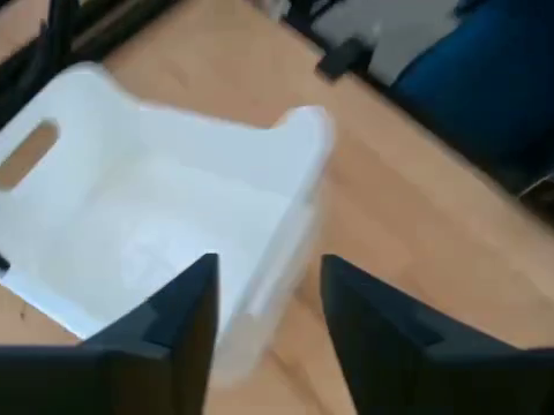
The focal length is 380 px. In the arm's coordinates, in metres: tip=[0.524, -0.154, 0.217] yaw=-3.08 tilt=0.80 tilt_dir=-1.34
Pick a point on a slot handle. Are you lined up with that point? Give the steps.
Slot handle: at (24, 156)
Where the gripper would land if lowered vertically: (295, 344)
Error right in the image ~ -0.279 m
Error up in the image ~ 0.198 m
Image right, in the arm's axes = (cos(yaw), sin(yaw)) = (cos(-3.08), sin(-3.08)) = (-0.998, -0.062)
Image up, in the arm's axes = (-sin(yaw), cos(yaw)) = (0.062, -0.998)
Move = error right * image right + error up * image up = -0.279 * (-0.998, -0.062) + 0.198 * (0.062, -0.998) = (0.291, -0.180) m
New position = tip + move = (0.524, -0.154) + (0.291, -0.180) = (0.815, -0.334) m
Length of the move = sqrt(0.291**2 + (-0.180)**2) = 0.342 m
Lined up (within 0.02 m)? 0.342 >= 0.02, so no
